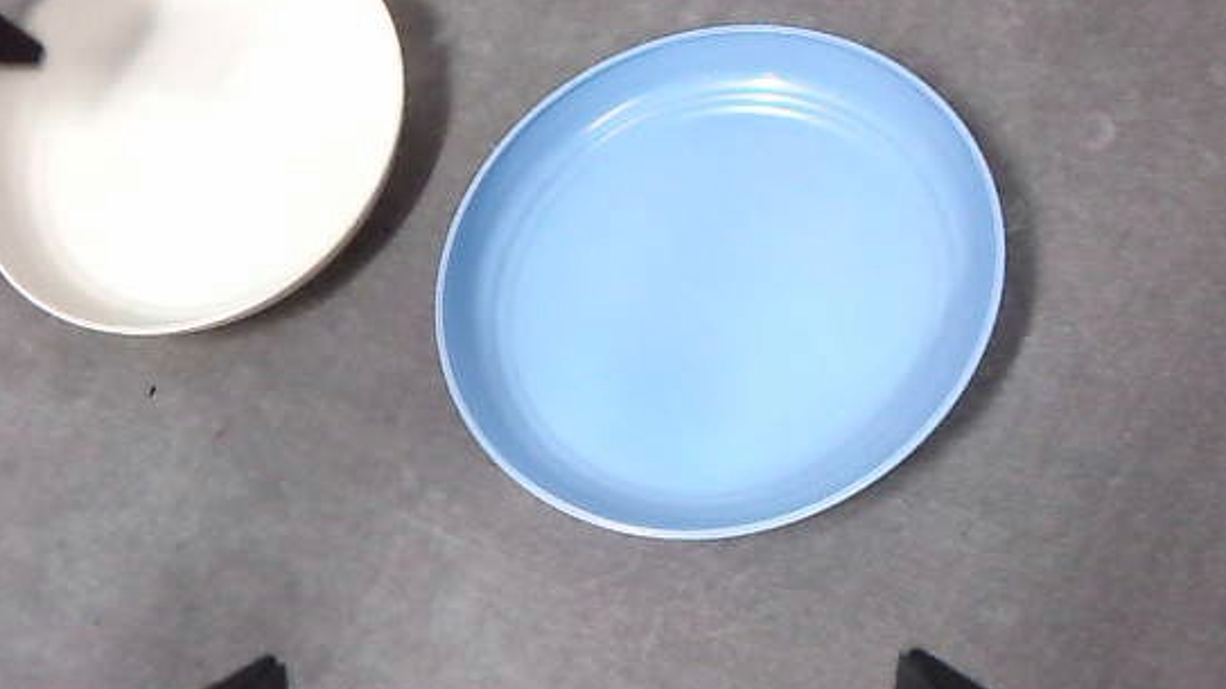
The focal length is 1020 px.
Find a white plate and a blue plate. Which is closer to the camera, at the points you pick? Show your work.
White plate: pixel (190, 118), depth ≈ 48.0 cm
Blue plate: pixel (721, 274), depth ≈ 37.8 cm
Compare the depths: 37.8 < 48.0
Closer to the camera: blue plate
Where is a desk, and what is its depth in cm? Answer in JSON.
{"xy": [1118, 534], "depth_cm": 31.5}
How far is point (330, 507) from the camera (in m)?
0.394
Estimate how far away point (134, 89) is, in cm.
48.8
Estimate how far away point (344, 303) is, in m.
0.426
